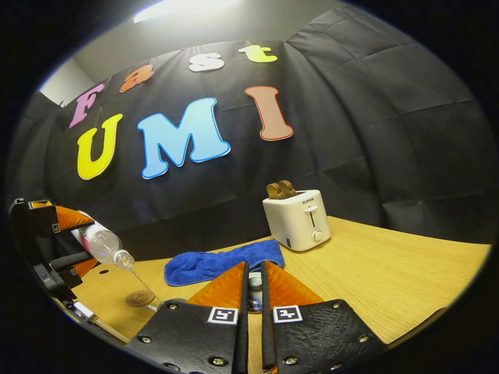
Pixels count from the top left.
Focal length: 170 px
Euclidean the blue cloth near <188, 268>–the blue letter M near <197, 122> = 639mm.
